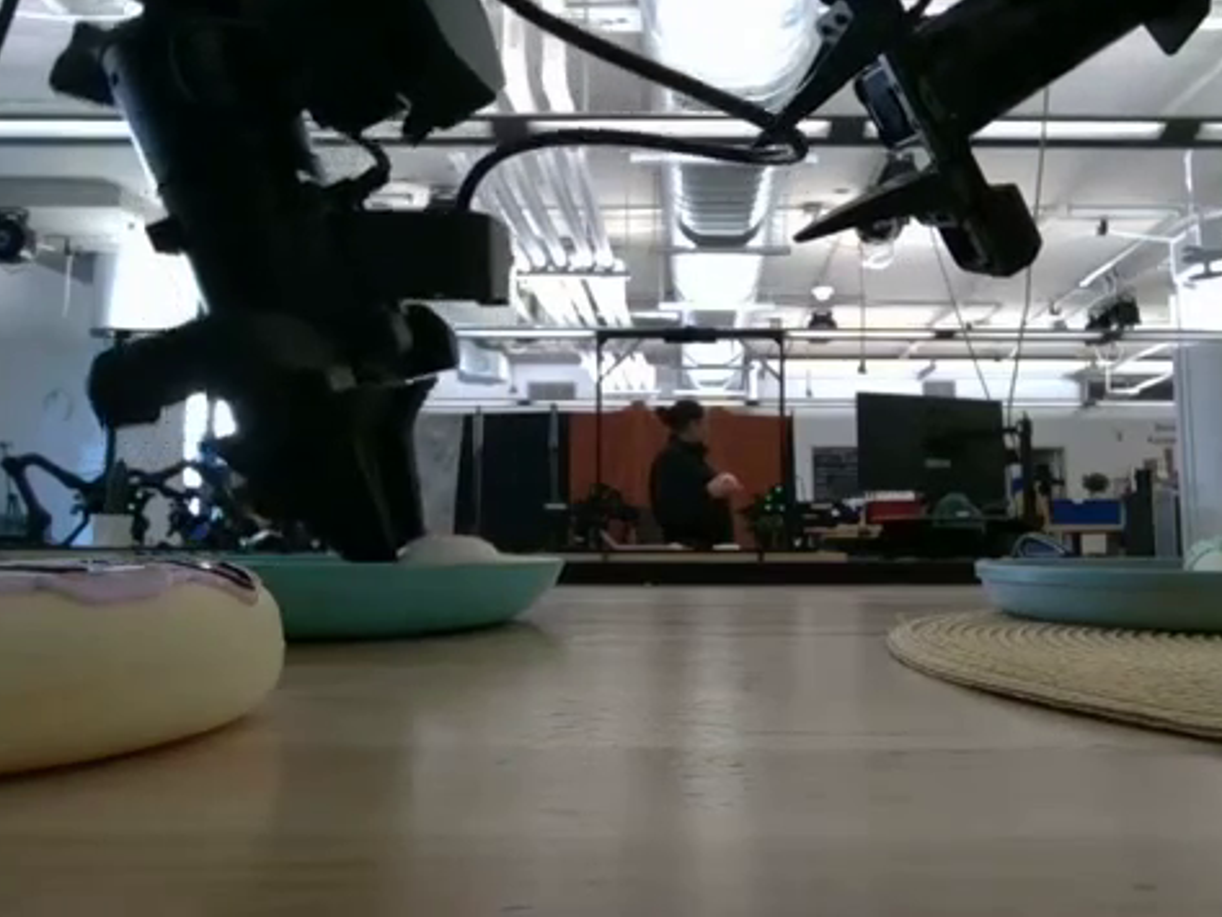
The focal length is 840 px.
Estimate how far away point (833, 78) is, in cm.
38.2
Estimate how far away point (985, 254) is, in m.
0.432
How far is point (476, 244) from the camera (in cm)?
29.2
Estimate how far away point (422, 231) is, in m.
0.290
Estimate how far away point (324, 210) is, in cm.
28.8
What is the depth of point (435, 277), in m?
0.292
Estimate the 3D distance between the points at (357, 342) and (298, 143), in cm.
7.2
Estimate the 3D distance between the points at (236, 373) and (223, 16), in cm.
14.6
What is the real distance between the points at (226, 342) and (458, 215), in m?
0.094
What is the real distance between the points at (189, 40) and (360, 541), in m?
0.177
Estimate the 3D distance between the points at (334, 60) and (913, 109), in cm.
26.1
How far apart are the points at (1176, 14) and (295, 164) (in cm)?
39.2
